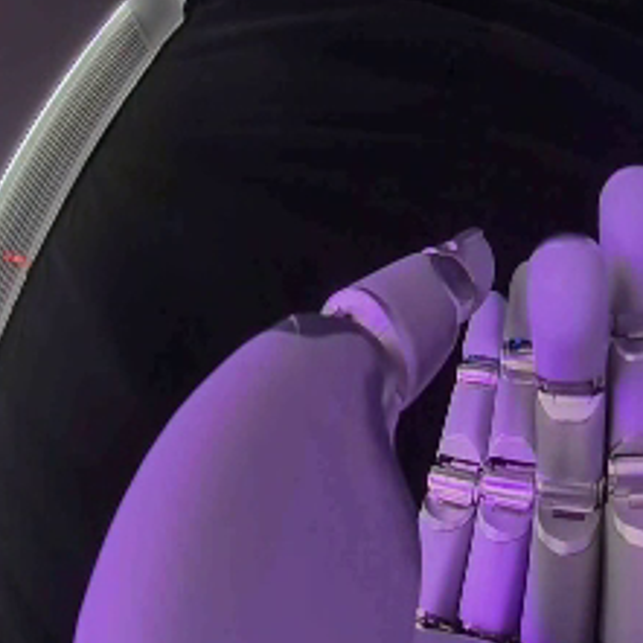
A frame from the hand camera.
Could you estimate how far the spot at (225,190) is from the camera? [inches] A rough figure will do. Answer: 37 inches
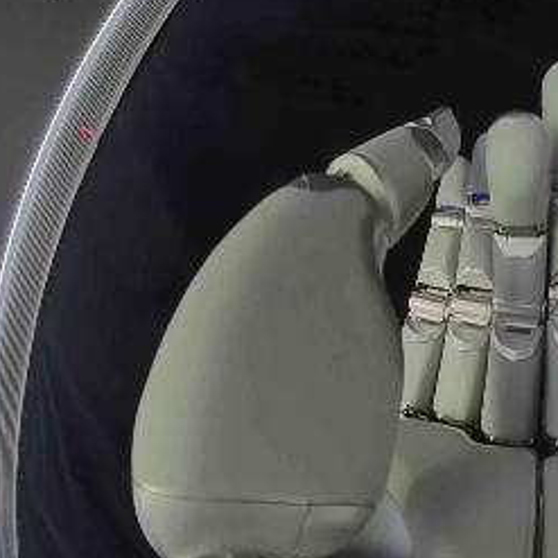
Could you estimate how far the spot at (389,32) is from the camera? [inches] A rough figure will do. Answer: 27 inches
